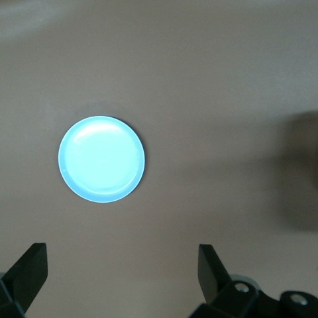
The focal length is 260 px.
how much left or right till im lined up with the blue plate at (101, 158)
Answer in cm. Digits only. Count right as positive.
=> -7.0
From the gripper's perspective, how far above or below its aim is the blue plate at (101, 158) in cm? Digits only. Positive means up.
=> +3.4
